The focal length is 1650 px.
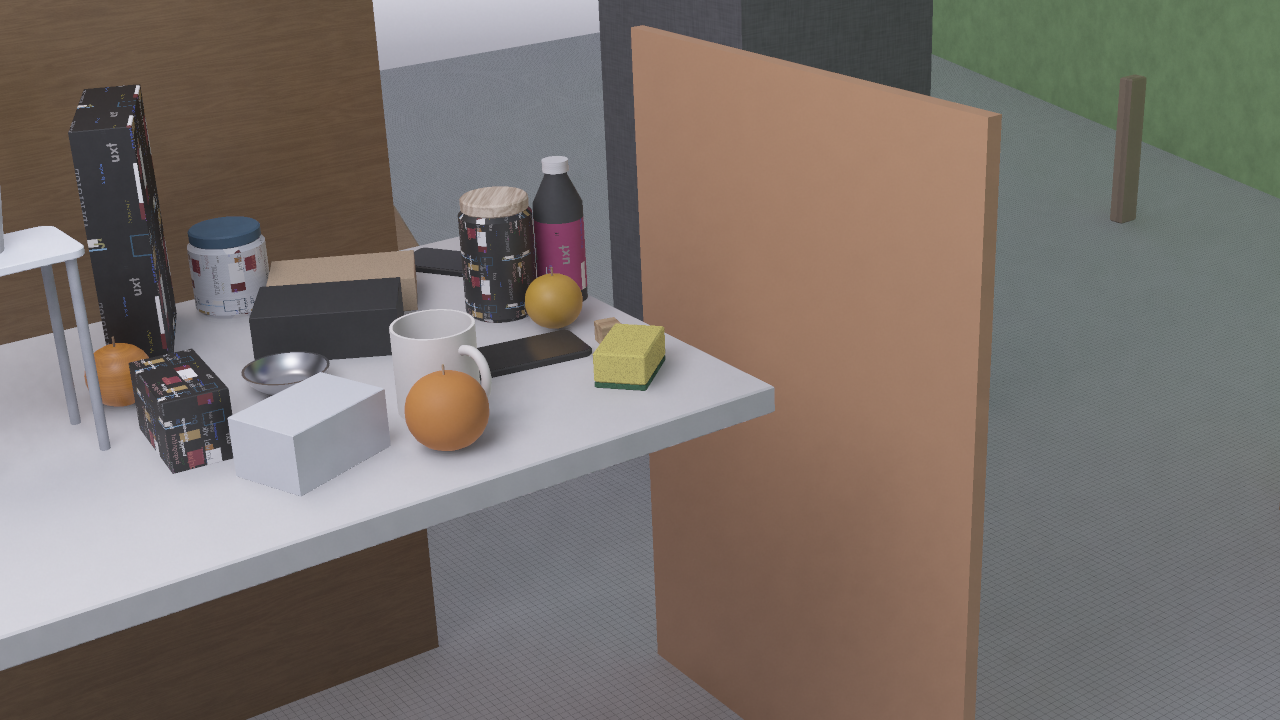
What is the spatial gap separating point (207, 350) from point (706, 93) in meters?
0.721

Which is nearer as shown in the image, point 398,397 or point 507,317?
point 398,397

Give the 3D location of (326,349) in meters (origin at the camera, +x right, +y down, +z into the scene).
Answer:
(-0.339, -0.011, 1.776)

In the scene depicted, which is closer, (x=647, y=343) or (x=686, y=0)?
(x=647, y=343)

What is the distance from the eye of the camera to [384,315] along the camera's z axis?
176.8 centimetres

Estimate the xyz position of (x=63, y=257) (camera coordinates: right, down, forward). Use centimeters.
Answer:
(-52.8, -9.4, 150.6)

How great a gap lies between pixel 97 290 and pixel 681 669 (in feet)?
3.926

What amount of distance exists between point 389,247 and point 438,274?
384 mm

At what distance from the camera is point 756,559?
2.300m

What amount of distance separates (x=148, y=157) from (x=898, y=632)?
1065 millimetres

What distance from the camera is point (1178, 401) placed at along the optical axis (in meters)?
3.410

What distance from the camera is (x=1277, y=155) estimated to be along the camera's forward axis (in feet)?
15.141

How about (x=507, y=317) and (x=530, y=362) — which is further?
(x=507, y=317)

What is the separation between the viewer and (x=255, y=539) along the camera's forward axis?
1.412 m

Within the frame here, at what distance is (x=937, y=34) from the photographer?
646.0cm

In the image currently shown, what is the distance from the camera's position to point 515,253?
1833mm

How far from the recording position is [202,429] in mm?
1537
